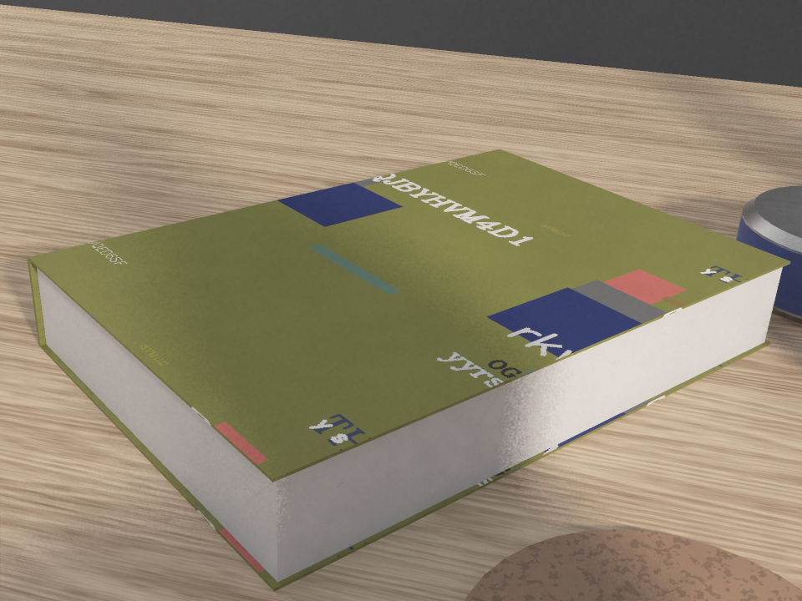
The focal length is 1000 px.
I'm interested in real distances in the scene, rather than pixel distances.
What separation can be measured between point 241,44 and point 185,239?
18.81 inches

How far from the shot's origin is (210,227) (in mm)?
374

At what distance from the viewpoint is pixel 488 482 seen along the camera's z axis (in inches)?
11.76

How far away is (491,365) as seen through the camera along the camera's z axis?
0.292 m

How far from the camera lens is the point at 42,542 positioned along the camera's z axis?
26.8cm

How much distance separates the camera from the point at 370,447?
260mm

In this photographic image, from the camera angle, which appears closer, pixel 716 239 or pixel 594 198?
pixel 716 239

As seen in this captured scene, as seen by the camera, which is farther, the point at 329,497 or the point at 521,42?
the point at 521,42

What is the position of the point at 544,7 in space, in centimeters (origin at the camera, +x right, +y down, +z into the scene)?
(37.8, -77.6, 264.0)

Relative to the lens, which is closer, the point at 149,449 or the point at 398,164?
the point at 149,449

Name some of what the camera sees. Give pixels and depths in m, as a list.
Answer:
- book (390, 342): 0.302 m

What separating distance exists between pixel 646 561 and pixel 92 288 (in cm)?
19.0

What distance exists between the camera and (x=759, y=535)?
0.932 feet

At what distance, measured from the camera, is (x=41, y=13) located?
0.872 m

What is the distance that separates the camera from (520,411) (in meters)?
0.298

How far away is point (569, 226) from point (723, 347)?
2.92 inches

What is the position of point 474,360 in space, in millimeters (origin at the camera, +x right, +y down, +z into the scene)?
(22, 18, 295)

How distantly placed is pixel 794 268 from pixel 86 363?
270mm
